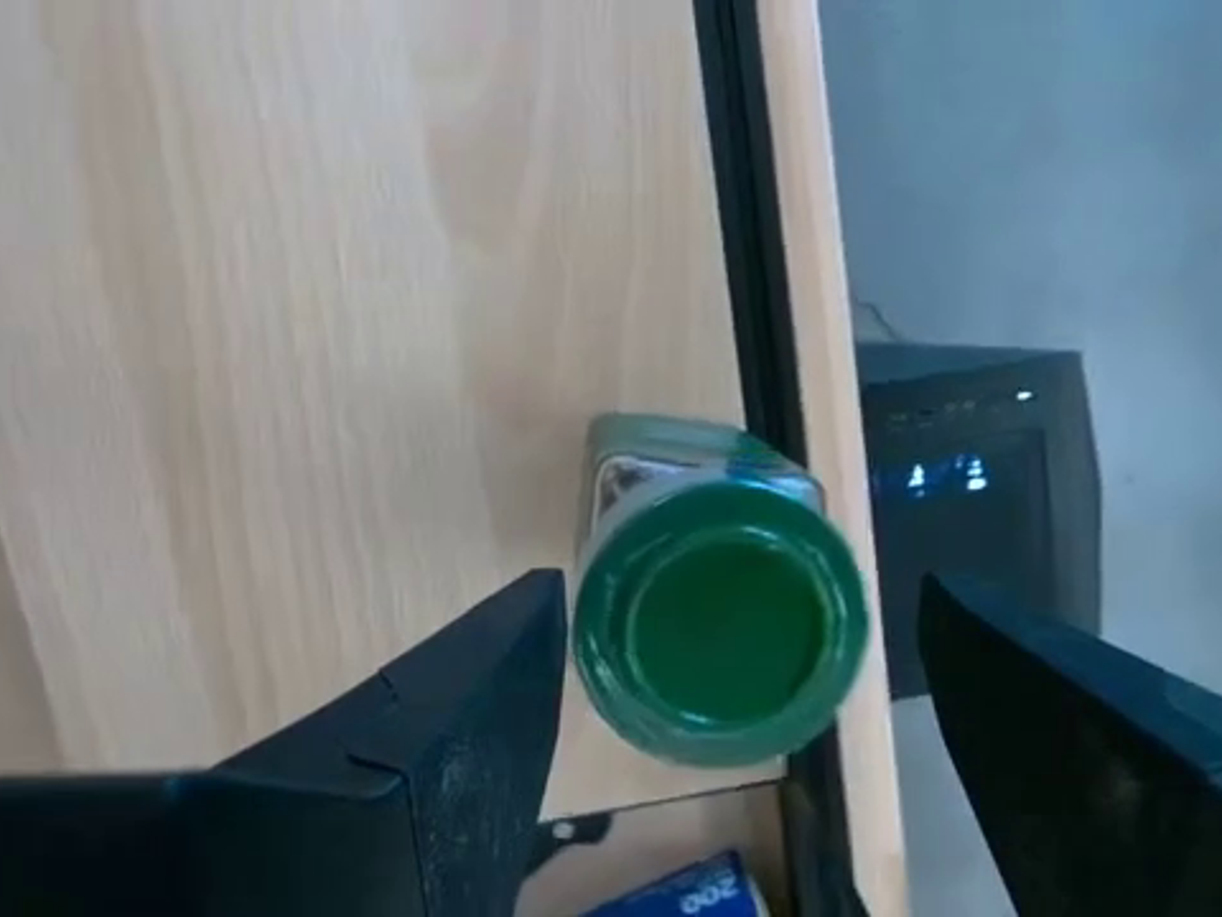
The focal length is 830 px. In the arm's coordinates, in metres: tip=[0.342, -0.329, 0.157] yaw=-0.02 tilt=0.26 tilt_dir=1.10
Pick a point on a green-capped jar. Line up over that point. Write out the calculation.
Green-capped jar: pixel (716, 620)
Going straight down, the gripper lands at: (738, 584)
Error right in the picture ≈ -0.003 m
Error up in the picture ≈ -0.005 m
Picture right, in the arm's axes = (cos(yaw), sin(yaw)) = (cos(-0.02), sin(-0.02)) = (1.000, -0.020)
Picture up, in the arm's axes = (-sin(yaw), cos(yaw)) = (0.020, 1.000)
Move = error right · picture right + error up · picture up = -0.003 · (1.000, -0.020) + (-0.005) · (0.020, 1.000) = (-0.003, -0.005) m
Goal = tip + move = (0.342, -0.329) + (-0.003, -0.005) = (0.339, -0.334) m
Length of the move = √((-0.003)² + (-0.005)²) = 0.006 m
Lined up before moving (within 0.02 m)? 0.006 < 0.02, so yes
